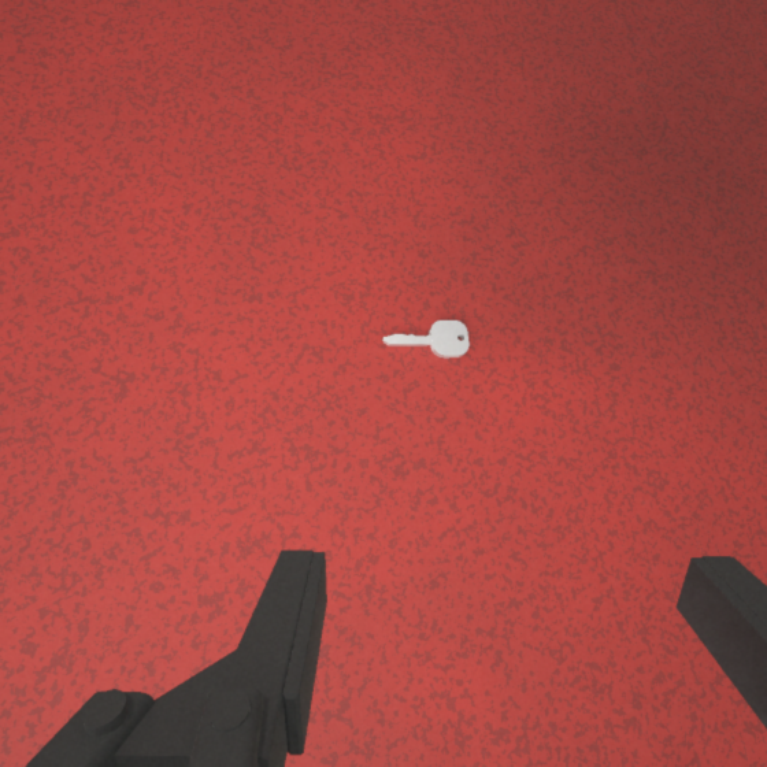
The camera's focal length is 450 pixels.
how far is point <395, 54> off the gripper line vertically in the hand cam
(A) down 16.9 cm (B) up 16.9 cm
(B)
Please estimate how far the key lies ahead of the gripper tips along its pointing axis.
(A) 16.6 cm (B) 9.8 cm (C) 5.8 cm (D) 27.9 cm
(A)
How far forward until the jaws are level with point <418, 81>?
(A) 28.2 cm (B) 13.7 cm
(A)
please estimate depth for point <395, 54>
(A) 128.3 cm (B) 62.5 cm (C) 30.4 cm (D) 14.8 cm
(C)
